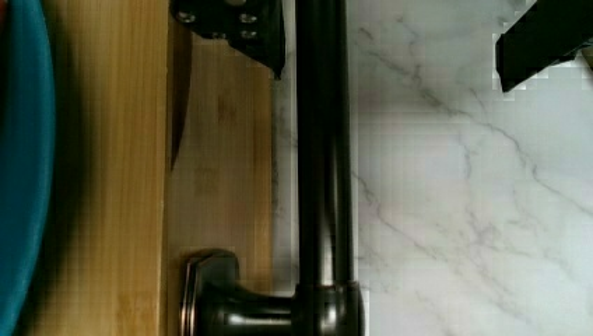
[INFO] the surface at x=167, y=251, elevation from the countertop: 125 mm
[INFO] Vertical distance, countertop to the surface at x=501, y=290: 0 mm
